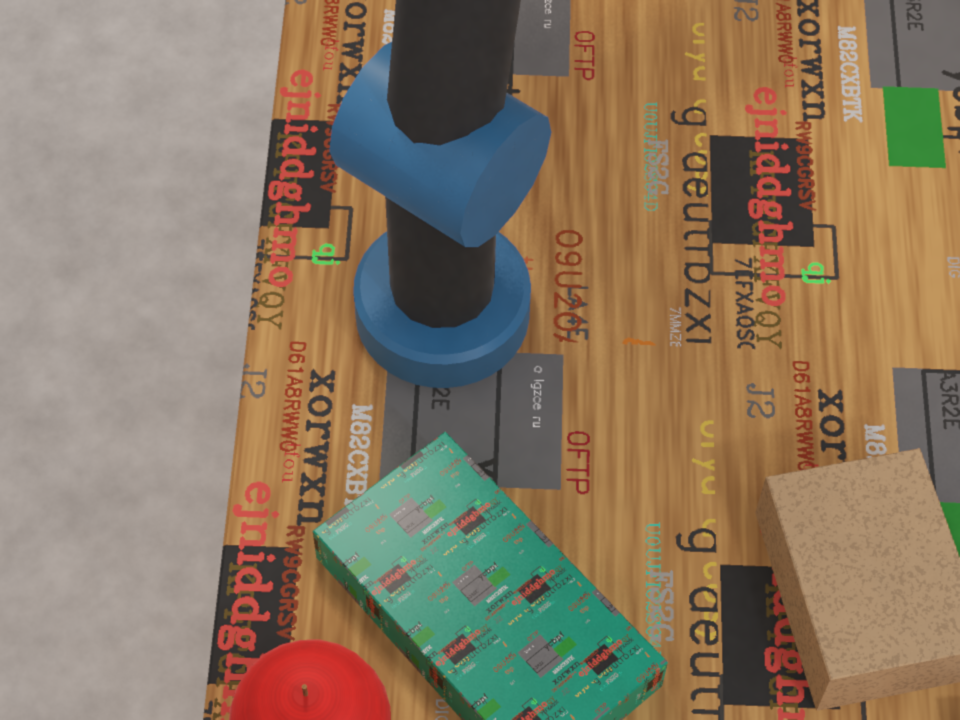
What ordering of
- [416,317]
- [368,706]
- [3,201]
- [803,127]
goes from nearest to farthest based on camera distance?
[368,706] < [416,317] < [803,127] < [3,201]

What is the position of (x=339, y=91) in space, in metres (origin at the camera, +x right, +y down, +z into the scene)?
(-0.089, -0.170, 1.258)

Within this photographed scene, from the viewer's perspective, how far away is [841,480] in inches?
42.17

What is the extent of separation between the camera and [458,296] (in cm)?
110.3

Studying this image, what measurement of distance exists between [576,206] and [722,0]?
0.629 feet

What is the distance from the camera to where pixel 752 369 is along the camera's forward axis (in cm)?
115.8

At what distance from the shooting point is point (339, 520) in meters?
1.067

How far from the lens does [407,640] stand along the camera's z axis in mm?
1040

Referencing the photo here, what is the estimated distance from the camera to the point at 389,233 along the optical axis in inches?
42.76

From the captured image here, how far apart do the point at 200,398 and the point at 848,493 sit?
4.006 ft

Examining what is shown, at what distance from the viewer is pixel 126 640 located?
2.035 m

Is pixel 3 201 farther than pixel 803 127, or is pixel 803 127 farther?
pixel 3 201

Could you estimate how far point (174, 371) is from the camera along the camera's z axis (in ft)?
7.206

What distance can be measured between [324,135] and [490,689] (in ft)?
1.290

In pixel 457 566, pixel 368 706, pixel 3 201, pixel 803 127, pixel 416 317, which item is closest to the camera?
pixel 368 706

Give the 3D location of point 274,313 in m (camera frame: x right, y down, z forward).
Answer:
(-0.121, -0.027, 1.174)

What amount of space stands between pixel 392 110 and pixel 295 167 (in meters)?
0.247

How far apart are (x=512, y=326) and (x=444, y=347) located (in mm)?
41

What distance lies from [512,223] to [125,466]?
1.029 metres

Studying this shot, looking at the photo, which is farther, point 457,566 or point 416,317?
point 416,317

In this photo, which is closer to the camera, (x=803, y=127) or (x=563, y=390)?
(x=563, y=390)

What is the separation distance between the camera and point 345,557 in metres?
1.056

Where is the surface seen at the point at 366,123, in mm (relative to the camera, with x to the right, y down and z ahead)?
(-57, -119, 1001)
